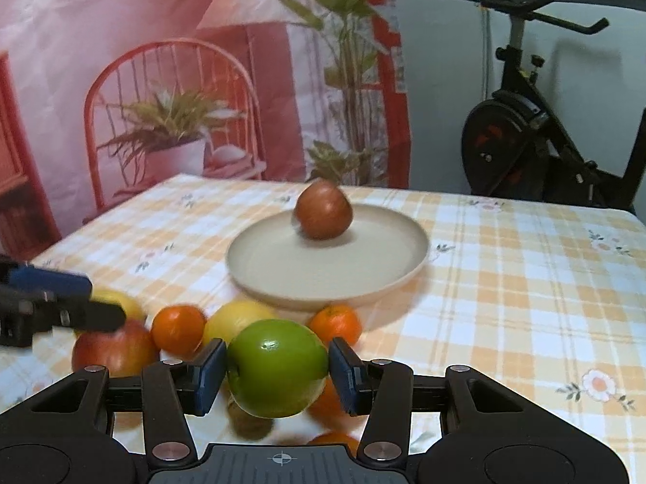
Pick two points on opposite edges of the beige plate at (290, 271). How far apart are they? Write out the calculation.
True size ≈ 18.9 cm
Opposite edges: (228, 269), (428, 246)
Apparent size = √((428 − 228)² + (269 − 246)²) = 201 px
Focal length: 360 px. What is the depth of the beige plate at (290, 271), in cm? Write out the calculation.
Depth = focal length × true size ÷ apparent size = 360 × 18.9 ÷ 201 = 33.9 cm
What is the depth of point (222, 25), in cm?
69.0
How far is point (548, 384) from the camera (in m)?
0.179
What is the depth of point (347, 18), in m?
0.799
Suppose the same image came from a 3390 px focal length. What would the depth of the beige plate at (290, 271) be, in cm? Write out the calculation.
Depth = focal length × true size ÷ apparent size = 3390 × 18.9 ÷ 201 = 318.8 cm
